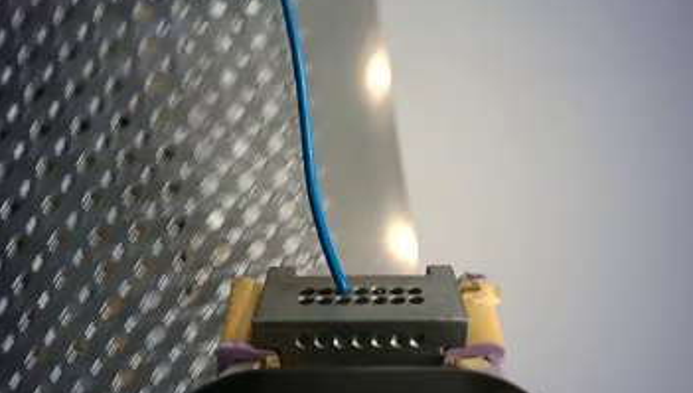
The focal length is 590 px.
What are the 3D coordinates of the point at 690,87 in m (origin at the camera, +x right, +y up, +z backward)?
(0.235, 0.074, -0.407)

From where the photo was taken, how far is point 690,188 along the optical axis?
0.40 meters

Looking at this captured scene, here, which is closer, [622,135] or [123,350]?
[123,350]

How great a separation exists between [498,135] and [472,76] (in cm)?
4.1

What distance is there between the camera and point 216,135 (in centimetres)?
33.9

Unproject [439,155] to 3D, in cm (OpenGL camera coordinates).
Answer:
(5.7, 2.6, -36.7)

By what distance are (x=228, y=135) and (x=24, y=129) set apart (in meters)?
0.10

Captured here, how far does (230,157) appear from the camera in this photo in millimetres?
339

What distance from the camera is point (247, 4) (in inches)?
13.67

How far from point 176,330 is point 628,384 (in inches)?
11.32

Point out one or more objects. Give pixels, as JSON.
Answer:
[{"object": "grey connector block", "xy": [360, 318]}, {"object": "blue cable", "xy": [305, 127]}]

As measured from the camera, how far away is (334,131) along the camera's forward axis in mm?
352

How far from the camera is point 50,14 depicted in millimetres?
323

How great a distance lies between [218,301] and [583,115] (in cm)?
25.9

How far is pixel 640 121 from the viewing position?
1.305ft

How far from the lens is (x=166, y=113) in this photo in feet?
1.09
